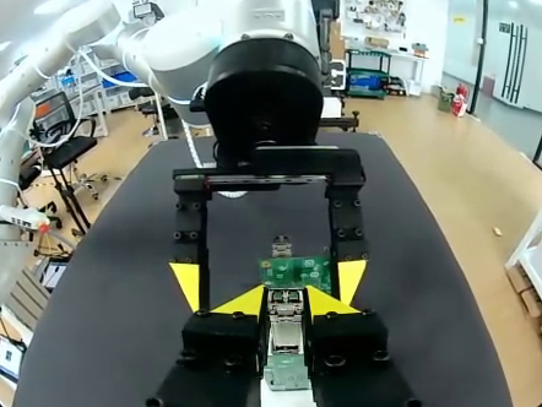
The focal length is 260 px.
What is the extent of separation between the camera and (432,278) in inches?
12.17

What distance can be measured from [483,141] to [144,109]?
12.099ft

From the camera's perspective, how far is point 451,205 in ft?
4.84

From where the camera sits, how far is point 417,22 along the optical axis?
9.437ft

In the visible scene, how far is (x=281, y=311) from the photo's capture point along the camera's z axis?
121 millimetres

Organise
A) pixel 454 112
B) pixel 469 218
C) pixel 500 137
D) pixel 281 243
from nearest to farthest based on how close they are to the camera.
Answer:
pixel 281 243
pixel 469 218
pixel 500 137
pixel 454 112

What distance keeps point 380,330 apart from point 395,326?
0.25 metres

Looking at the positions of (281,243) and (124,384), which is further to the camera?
(124,384)

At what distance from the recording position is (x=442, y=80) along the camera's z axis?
3466mm

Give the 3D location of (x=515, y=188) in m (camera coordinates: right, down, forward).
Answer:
(2.157, -0.116, 1.528)

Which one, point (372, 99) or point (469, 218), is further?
point (372, 99)

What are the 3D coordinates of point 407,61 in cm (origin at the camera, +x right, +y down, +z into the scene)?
(217.6, -231.3, 332.1)

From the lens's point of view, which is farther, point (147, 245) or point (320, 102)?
point (147, 245)

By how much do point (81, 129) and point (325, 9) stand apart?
291.3 centimetres

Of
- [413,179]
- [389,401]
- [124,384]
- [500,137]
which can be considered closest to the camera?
[389,401]

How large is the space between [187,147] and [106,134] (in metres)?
3.33

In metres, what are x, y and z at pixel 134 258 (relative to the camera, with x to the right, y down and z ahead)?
(-0.231, 0.092, 0.386)

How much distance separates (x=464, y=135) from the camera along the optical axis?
2.35 m

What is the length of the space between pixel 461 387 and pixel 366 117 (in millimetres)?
2971

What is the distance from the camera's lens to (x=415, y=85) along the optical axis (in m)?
3.40

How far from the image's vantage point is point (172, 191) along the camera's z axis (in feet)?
1.73

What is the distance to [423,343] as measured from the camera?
238 mm

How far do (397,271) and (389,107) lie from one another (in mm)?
3354
